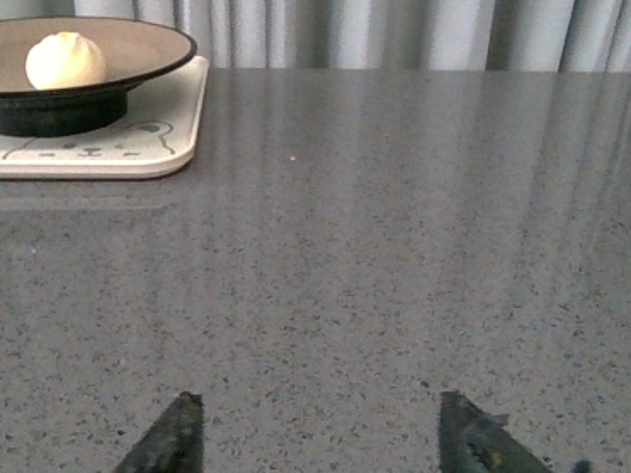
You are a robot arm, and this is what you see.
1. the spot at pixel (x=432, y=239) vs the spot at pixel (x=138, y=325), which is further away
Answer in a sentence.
Of the spot at pixel (x=432, y=239) and the spot at pixel (x=138, y=325), the more distant from the viewpoint is the spot at pixel (x=432, y=239).
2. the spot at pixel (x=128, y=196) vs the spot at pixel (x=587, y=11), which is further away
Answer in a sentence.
Of the spot at pixel (x=128, y=196) and the spot at pixel (x=587, y=11), the more distant from the viewpoint is the spot at pixel (x=587, y=11).
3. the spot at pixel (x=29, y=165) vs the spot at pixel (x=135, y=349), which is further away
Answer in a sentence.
Of the spot at pixel (x=29, y=165) and the spot at pixel (x=135, y=349), the more distant from the viewpoint is the spot at pixel (x=29, y=165).
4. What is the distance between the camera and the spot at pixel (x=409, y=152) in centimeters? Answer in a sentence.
The z-distance from the camera to the spot at pixel (x=409, y=152) is 48.4 centimetres.
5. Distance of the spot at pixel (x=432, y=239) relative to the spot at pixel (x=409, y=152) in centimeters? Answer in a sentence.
A straight line from the spot at pixel (x=409, y=152) to the spot at pixel (x=432, y=239) would be 12.8 centimetres long.
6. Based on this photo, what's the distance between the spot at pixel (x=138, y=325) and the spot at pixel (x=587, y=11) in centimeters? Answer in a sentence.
In the real scene, the spot at pixel (x=138, y=325) and the spot at pixel (x=587, y=11) are separated by 57.7 centimetres, point to point.
